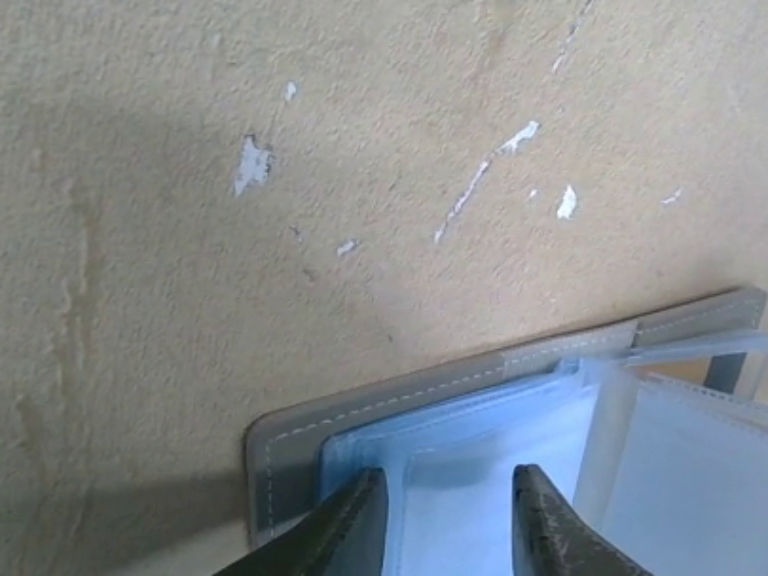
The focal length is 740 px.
Is the grey card holder at (285, 436) positioned less than 2 inches from the arm's fingertips? Yes or no?
=> yes
